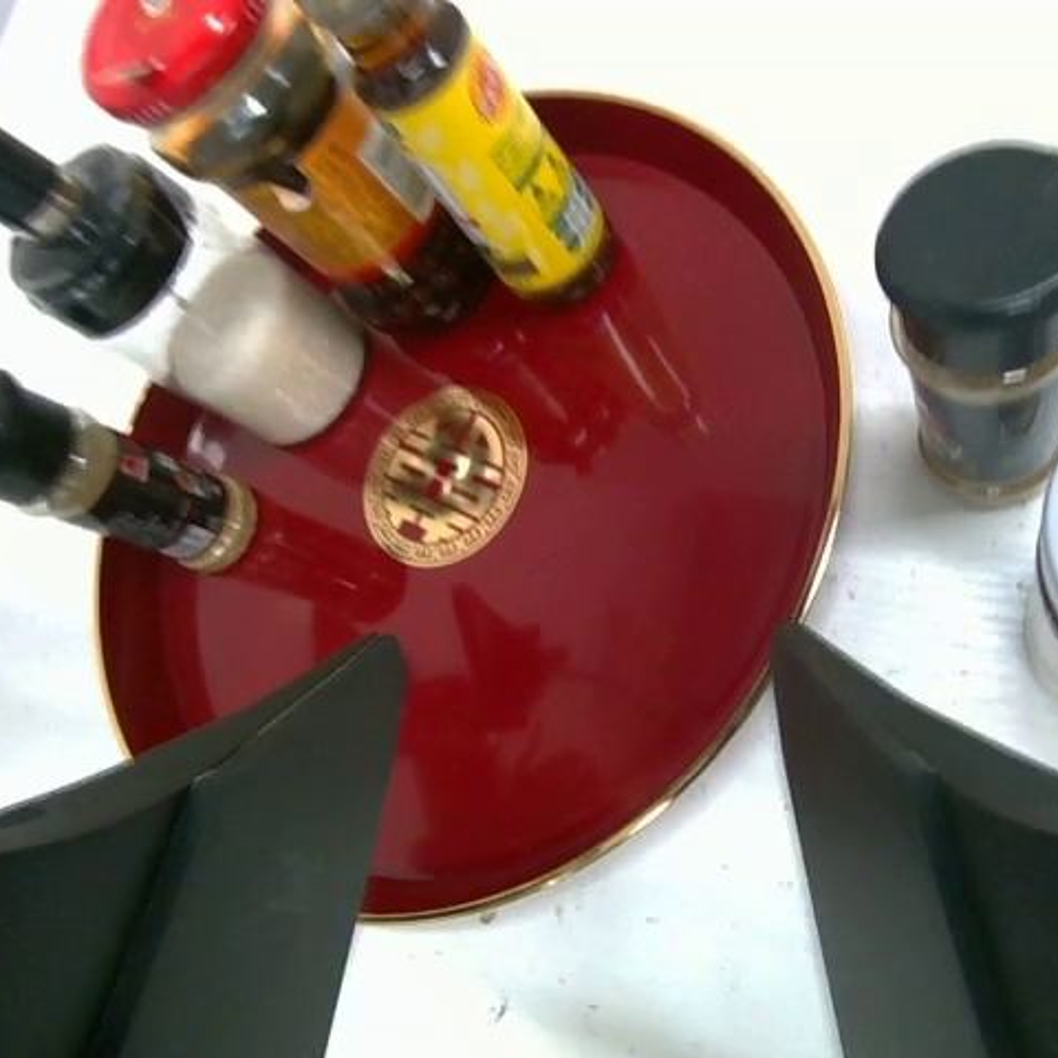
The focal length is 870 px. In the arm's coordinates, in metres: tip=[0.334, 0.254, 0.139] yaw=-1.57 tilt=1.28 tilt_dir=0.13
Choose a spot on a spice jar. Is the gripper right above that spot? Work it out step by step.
Spice jar: pixel (995, 241)
Going straight down, the gripper lands at: (743, 731)
Offset right in the picture ≈ 0.077 m
Offset up in the picture ≈ 0.071 m
Picture right, in the arm's axes = (cos(yaw), sin(yaw)) = (cos(-1.57), sin(-1.57)) = (0.001, -1.000)
Picture up, in the arm's axes = (-sin(yaw), cos(yaw)) = (1.000, 0.001)
Move = offset right × picture right + offset up × picture up = 0.077 × (0.001, -1.000) + 0.071 × (1.000, 0.001) = (0.071, -0.077) m
New position = tip + move = (0.334, 0.254) + (0.071, -0.077) = (0.405, 0.177) m
Length of the move = √(0.071² + (-0.077)²) = 0.105 m
Lined up (within 0.02 m)? 0.105 ≥ 0.02, so no
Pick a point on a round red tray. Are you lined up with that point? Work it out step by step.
Round red tray: pixel (578, 501)
Going straight down, the gripper lands at: (743, 731)
Offset right in the picture ≈ -0.055 m
Offset up in the picture ≈ 0.083 m
Picture right, in the arm's axes = (cos(yaw), sin(yaw)) = (cos(-1.57), sin(-1.57)) = (0.001, -1.000)
Picture up, in the arm's axes = (-sin(yaw), cos(yaw)) = (1.000, 0.001)
Move = offset right × picture right + offset up × picture up = -0.055 × (0.001, -1.000) + 0.083 × (1.000, 0.001) = (0.083, 0.055) m
New position = tip + move = (0.334, 0.254) + (0.083, 0.055) = (0.417, 0.309) m
Length of the move = √(0.083² + 0.055²) = 0.100 m
Lined up (within 0.02 m)? 0.100 ≥ 0.02, so no
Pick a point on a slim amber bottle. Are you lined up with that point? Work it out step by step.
Slim amber bottle: pixel (519, 199)
Going straight down, the gripper lands at: (743, 731)
Offset right in the picture ≈ -0.047 m
Offset up in the picture ≈ 0.161 m
Picture right, in the arm's axes = (cos(yaw), sin(yaw)) = (cos(-1.57), sin(-1.57)) = (0.001, -1.000)
Picture up, in the arm's axes = (-sin(yaw), cos(yaw)) = (1.000, 0.001)
Move = offset right × picture right + offset up × picture up = -0.047 × (0.001, -1.000) + 0.161 × (1.000, 0.001) = (0.161, 0.047) m
New position = tip + move = (0.334, 0.254) + (0.161, 0.047) = (0.495, 0.301) m
Length of the move = √(0.161² + 0.047²) = 0.168 m
Lined up (within 0.02 m)? 0.168 ≥ 0.02, so no
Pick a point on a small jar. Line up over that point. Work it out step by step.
Small jar: pixel (122, 258)
Going straight down, the gripper lands at: (743, 731)
Offset right in the picture ≈ -0.157 m
Offset up in the picture ≈ 0.140 m
Picture right, in the arm's axes = (cos(yaw), sin(yaw)) = (cos(-1.57), sin(-1.57)) = (0.001, -1.000)
Picture up, in the arm's axes = (-sin(yaw), cos(yaw)) = (1.000, 0.001)
Move = offset right × picture right + offset up × picture up = -0.157 × (0.001, -1.000) + 0.140 × (1.000, 0.001) = (0.140, 0.157) m
New position = tip + move = (0.334, 0.254) + (0.140, 0.157) = (0.474, 0.411) m
Length of the move = √(0.140² + 0.157²) = 0.210 m
Lined up before the move (within 0.02 m)? 0.210 ≥ 0.02, so no
